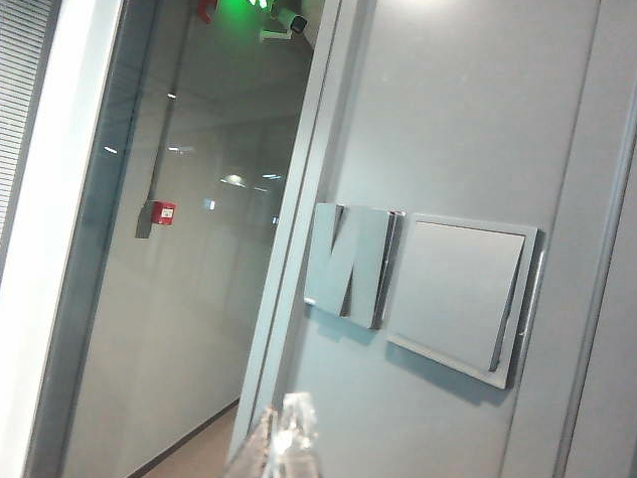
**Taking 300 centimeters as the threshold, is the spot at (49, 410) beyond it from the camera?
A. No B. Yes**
A.

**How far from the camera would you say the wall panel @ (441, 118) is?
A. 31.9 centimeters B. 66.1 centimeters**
A.

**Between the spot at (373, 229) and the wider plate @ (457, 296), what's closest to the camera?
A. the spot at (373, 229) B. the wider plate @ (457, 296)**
B.

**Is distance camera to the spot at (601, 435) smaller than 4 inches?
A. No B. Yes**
A.

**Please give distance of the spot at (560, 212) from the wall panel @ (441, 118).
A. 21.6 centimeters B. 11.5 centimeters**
B.

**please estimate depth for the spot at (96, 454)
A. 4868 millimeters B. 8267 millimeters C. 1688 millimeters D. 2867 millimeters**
C.

